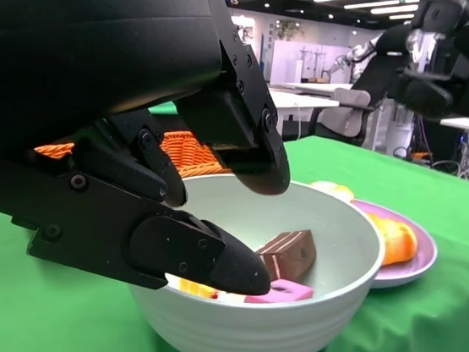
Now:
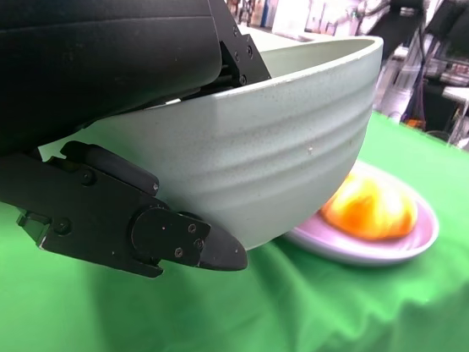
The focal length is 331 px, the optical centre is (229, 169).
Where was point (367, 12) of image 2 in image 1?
[356, 59]
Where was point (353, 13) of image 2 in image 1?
[343, 63]
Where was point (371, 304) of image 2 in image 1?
[385, 320]
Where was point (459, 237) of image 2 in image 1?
[462, 257]
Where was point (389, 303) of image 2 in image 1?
[401, 319]
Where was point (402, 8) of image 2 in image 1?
[388, 53]
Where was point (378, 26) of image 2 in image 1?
[368, 70]
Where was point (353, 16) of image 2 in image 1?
[344, 65]
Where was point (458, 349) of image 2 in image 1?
out of view
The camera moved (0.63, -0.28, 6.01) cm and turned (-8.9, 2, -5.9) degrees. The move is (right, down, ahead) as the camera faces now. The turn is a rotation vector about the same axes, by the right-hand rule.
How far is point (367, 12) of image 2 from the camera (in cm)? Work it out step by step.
Match in image 1: (356, 59)
Lens distortion: small
With the camera's turn undone = (356, 59) rotated by (8.9, -2, 5.9) degrees = (364, 15)
Shift in x = 364 - 367 = -3 px, too small to triangulate
Depth ≈ 216.0 cm
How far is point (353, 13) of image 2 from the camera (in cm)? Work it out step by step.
Match in image 1: (343, 63)
Lens distortion: small
With the camera's turn undone = (343, 63) rotated by (8.9, -2, 5.9) degrees = (350, 17)
Shift in y = 17 - 13 = 4 px, too small to triangulate
Depth ≈ 226.4 cm
